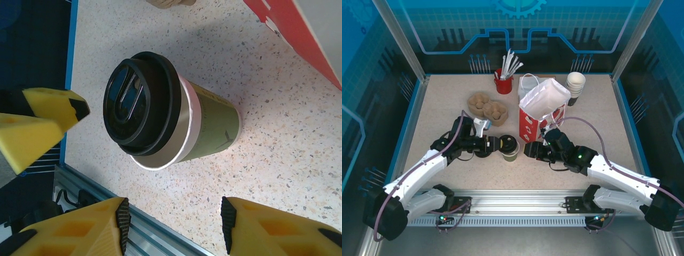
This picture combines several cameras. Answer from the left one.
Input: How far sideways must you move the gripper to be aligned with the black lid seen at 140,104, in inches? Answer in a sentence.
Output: The lateral shift required before the jaws line up with the black lid seen at 140,104 is 1.0 in left.
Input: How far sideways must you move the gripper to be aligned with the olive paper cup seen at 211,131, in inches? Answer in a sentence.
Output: The lateral shift required before the jaws line up with the olive paper cup seen at 211,131 is 1.3 in right.
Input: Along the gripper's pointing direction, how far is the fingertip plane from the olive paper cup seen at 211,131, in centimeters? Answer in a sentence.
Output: In the gripper's forward direction, the gap from the tips to the olive paper cup seen at 211,131 measures 9.7 cm.
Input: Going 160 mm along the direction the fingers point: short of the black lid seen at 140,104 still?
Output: No.
